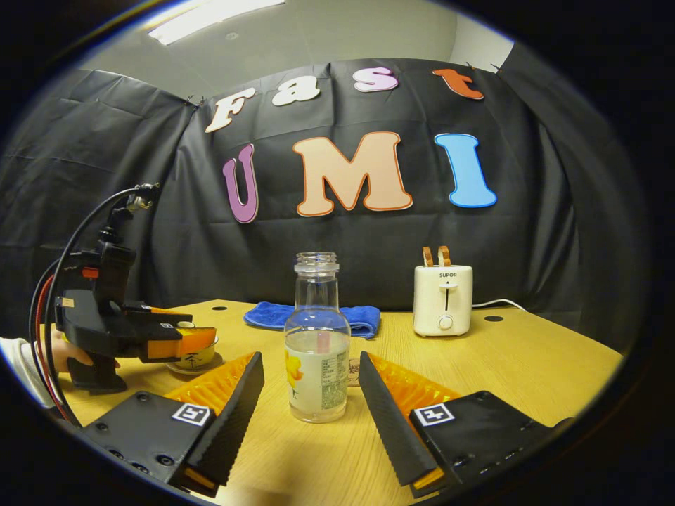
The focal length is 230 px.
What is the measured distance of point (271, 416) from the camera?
6.75 inches

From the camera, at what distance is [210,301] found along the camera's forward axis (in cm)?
78.3

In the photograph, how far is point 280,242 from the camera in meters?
0.756

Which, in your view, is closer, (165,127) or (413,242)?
(413,242)

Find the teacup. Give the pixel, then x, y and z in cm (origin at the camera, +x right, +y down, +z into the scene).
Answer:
[195, 357], at (-18.3, 15.6, 21.9)

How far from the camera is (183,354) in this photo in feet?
0.640

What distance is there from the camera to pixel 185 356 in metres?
0.209

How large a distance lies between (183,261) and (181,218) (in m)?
0.219

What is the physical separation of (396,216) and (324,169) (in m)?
0.301

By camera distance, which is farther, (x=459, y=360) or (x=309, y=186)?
(x=309, y=186)

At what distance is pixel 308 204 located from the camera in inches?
28.58

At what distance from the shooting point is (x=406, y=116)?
66.3cm

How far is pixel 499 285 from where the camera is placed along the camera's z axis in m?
0.574

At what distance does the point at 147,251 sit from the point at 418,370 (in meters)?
1.075

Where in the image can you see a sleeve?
(16, 351)

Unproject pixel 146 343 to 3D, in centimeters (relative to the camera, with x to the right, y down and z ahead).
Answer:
(-20.0, 10.9, 15.2)

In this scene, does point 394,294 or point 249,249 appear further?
point 249,249

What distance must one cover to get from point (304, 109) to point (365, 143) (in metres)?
0.353

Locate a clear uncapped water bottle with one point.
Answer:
(317, 351)

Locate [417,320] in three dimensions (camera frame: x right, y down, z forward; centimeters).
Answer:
(17.7, 16.4, 44.8)
